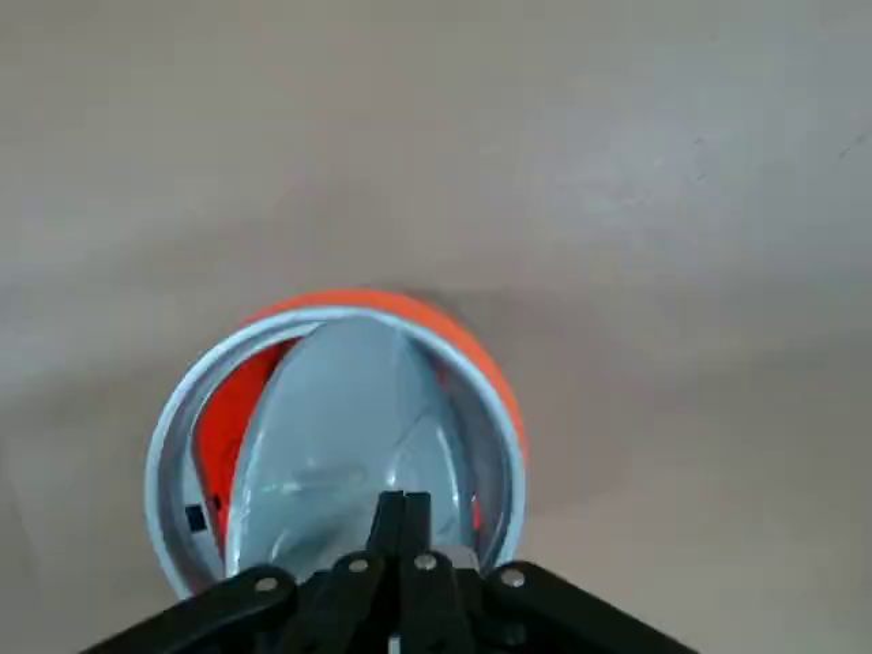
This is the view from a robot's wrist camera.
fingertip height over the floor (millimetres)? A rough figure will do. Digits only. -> 276
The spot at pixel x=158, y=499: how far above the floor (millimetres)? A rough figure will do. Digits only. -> 205
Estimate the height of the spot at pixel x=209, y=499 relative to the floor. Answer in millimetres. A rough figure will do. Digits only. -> 199
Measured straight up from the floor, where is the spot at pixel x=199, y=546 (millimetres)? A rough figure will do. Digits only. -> 195
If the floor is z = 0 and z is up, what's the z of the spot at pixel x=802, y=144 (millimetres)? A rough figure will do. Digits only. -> 0
